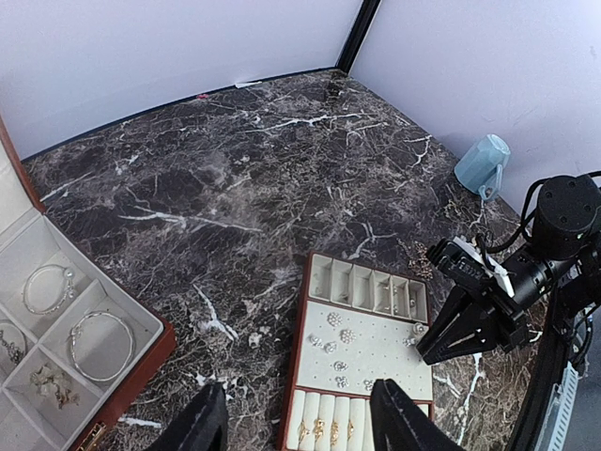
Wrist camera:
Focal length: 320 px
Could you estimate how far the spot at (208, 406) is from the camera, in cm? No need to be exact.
about 7 centimetres
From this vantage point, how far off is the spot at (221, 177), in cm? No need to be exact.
about 42 centimetres
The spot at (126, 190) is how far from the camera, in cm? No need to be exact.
about 36 centimetres
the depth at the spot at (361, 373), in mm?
about 282 millimetres
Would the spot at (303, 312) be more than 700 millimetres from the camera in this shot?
no
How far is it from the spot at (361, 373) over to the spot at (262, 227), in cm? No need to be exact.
about 20 centimetres
